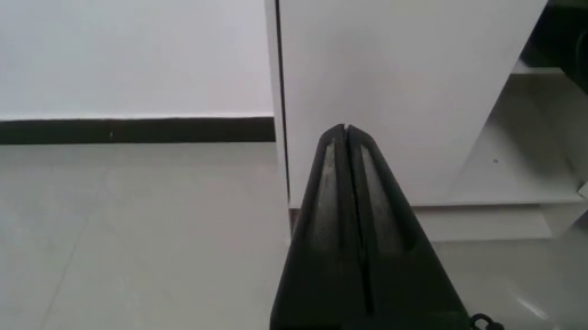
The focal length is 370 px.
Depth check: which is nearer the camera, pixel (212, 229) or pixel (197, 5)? pixel (197, 5)
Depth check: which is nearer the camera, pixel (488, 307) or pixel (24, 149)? pixel (488, 307)
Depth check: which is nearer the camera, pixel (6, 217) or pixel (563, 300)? pixel (563, 300)
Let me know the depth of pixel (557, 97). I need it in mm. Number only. 538
